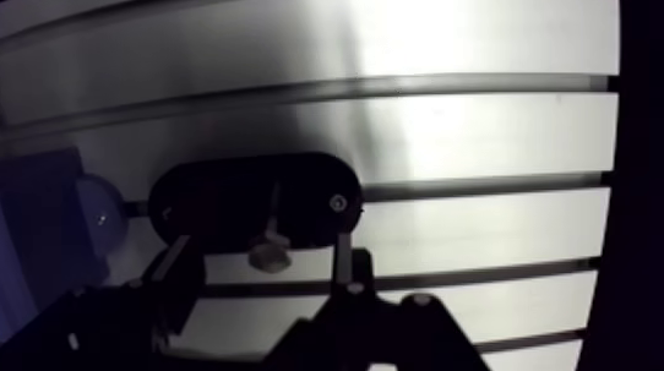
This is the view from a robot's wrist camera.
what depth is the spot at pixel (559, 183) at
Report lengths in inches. 8.7 in.
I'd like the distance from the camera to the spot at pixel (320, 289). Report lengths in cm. 24.4 cm.
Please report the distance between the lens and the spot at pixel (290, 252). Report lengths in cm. 23.4 cm.
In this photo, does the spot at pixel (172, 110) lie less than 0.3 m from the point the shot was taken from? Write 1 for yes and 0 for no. 1
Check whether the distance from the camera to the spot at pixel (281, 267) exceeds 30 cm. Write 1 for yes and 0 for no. 0
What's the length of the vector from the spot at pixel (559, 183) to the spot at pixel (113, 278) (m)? 0.249 m.
